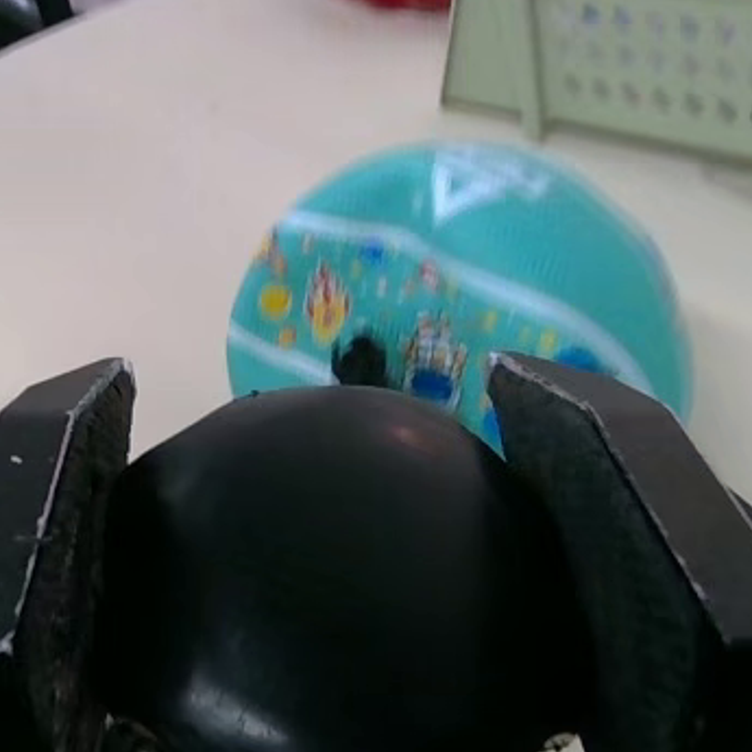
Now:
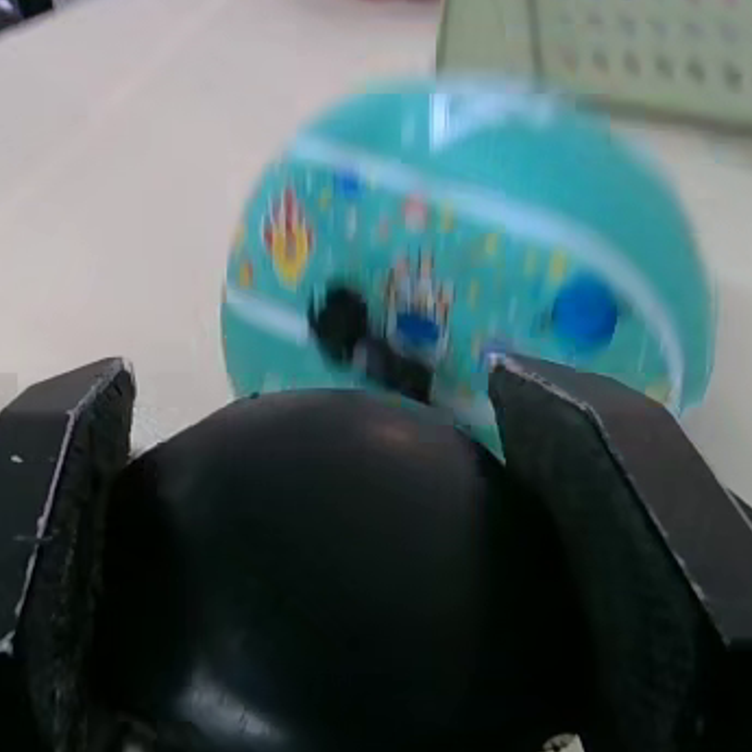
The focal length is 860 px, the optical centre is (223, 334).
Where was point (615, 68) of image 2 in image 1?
[616, 100]
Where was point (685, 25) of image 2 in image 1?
[684, 61]
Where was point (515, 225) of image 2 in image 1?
[505, 295]
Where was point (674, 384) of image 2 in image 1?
hidden
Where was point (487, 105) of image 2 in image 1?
[485, 185]
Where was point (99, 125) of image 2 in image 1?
[115, 141]
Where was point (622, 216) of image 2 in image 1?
[604, 288]
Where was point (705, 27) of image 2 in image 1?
[702, 64]
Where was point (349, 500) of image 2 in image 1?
on the gripper
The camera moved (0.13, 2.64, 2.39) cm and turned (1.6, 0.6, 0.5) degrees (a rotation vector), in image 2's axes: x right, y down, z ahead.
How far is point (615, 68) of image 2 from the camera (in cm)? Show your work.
Same point in image 1: (616, 100)
Lens distortion: small
Without the rotation = (616, 100) rotated by (-1.6, -0.6, -0.5) degrees = (600, 123)
Parallax in y = 123 - 68 = 55 px
Pixels from centre = 123 - 334 = -211 px
Depth = (focal length * move down - pixels from centre * move ahead) / parallax = (860 * 2.64 - (-211) * 2.39) / 55 = (2270.4 - (-504.29)) / 55 = 2774.69 / 55 = 50.4 cm
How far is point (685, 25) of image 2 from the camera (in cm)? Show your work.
Same point in image 1: (684, 61)
Lens distortion: too large to triangulate
Depth: about 47.3 cm
